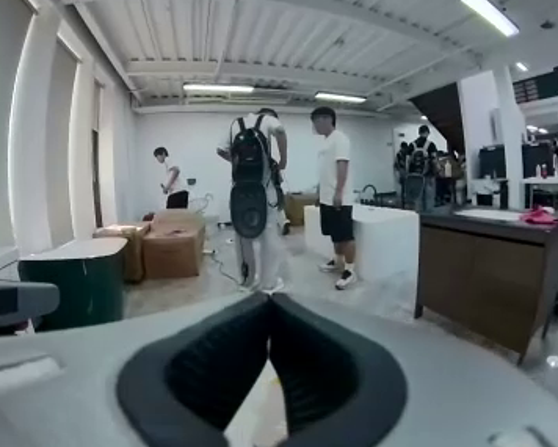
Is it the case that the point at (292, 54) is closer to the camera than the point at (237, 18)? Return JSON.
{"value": false}
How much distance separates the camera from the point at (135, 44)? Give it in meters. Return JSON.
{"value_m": 2.11}
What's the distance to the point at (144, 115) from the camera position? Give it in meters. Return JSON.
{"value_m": 3.71}
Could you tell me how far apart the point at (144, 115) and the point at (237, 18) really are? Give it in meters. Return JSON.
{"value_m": 2.77}
